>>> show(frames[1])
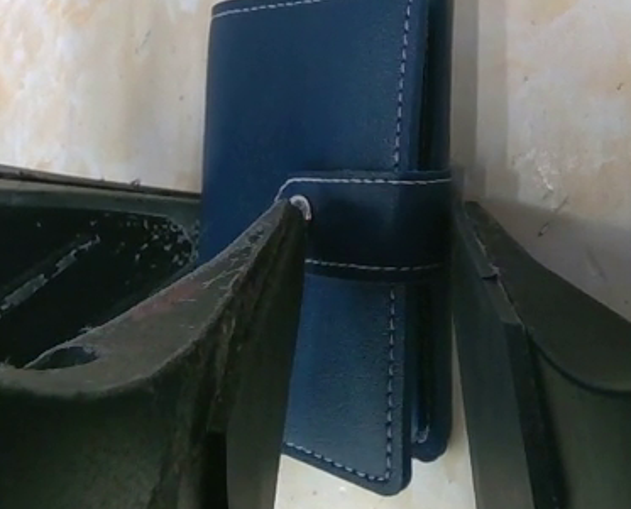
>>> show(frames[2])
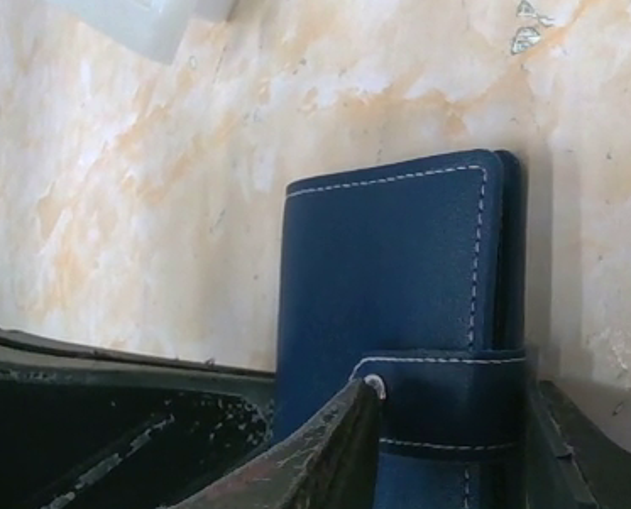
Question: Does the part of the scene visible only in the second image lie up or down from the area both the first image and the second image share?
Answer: up

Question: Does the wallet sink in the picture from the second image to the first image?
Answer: no

